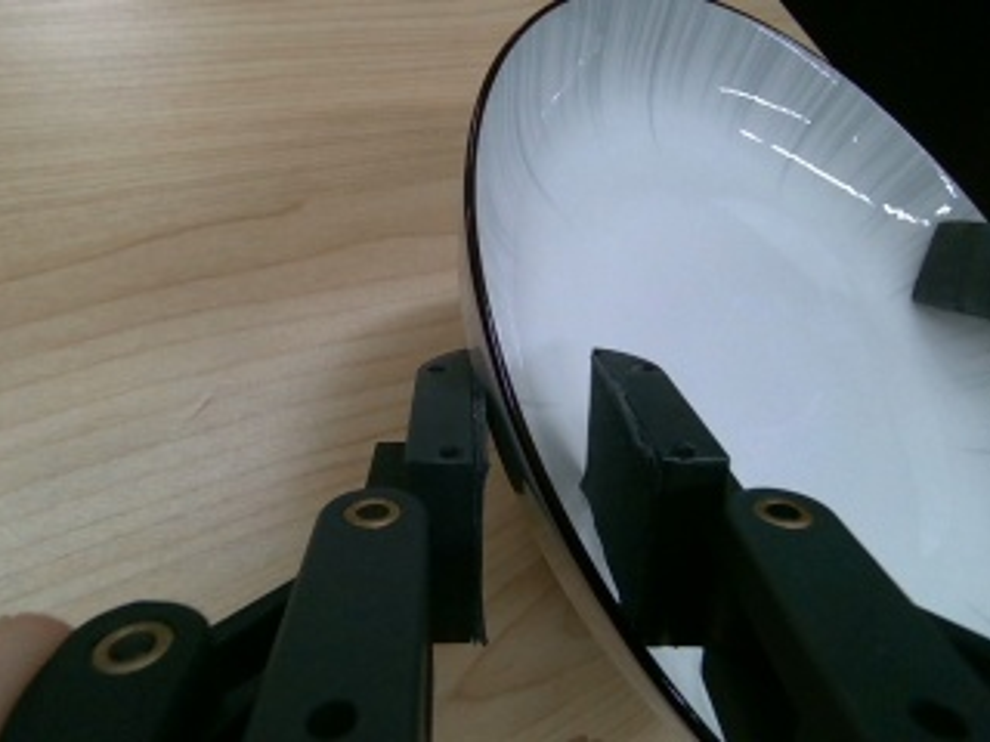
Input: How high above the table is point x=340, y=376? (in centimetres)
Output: 0.0 cm
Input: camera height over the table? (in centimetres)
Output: 15.1 cm
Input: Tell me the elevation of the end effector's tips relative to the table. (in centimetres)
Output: 6.0 cm
